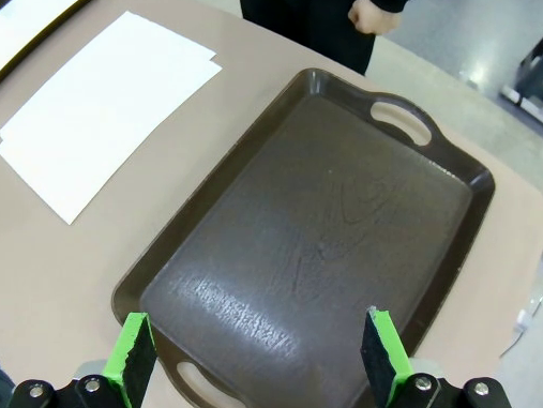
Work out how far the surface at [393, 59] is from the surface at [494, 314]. around 1361 mm
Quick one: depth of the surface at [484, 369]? around 329 mm
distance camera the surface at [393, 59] around 1481 mm
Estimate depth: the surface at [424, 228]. around 380 mm
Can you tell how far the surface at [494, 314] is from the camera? around 348 mm
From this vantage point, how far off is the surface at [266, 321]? around 346 mm
